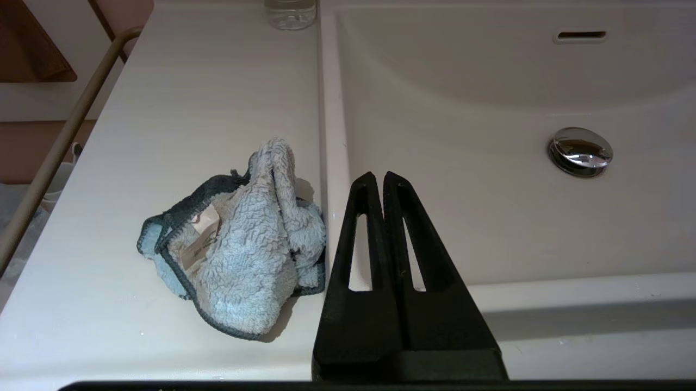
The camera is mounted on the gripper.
**Question:** With the gripper opened to 2.1in, will the towel @ [232, 245] fit between the fingers? Reply YES or NO.
**Answer:** NO

**Question:** I need to know which is nearer the camera, the towel @ [232, 245] or the sink basin.
**Answer:** the towel

**Question:** what's the real distance the towel @ [232, 245] to the sink basin @ [460, 77]
**Answer:** 14.4in

